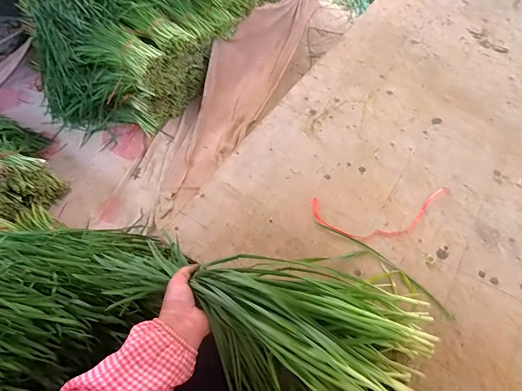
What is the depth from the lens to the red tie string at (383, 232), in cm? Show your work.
Opposite edges: (310, 203), (446, 191)
Physical size across the line of sight: about 24.0 cm
Size in the image = sqrt((446 - 310)^2 + (203 - 191)^2) = 137 px
Focal length: about 350 px
Distance from the camera = focal length * physical size / size in the image = 350 * 24.0 / 137 = 61.3 cm
